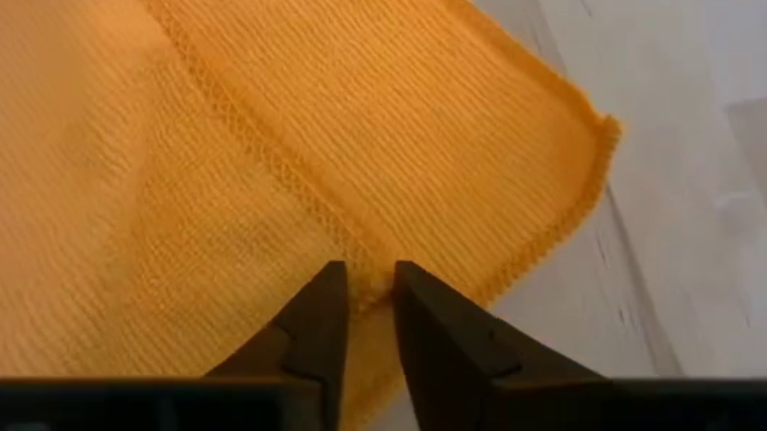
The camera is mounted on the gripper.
fingertips → the yellow towel at pixel 193,114: 0.064 metres
